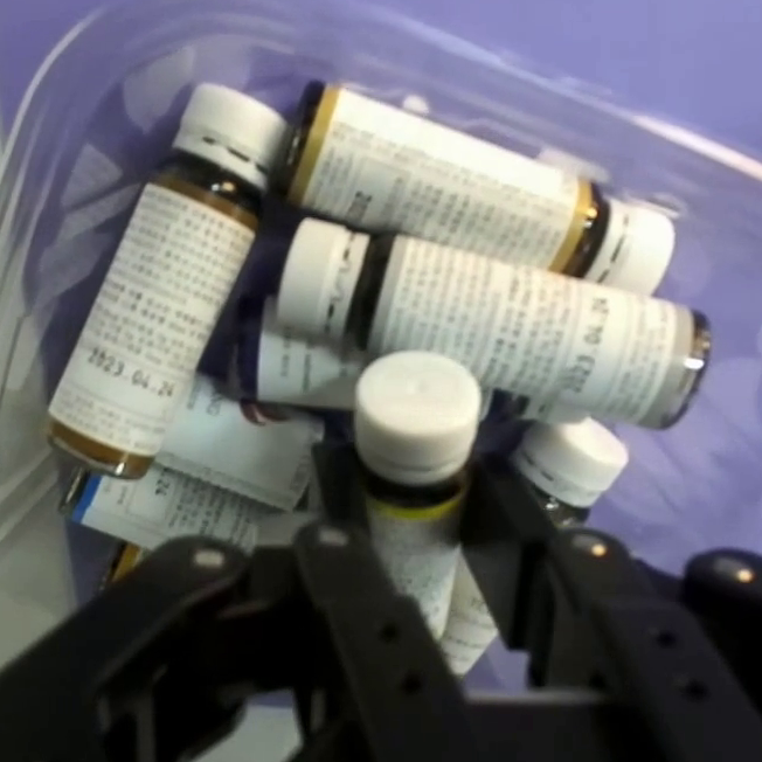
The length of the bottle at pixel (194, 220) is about 7.6 centimetres.
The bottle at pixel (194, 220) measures 2.3 centimetres across.
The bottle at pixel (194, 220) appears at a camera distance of 15.9 centimetres.
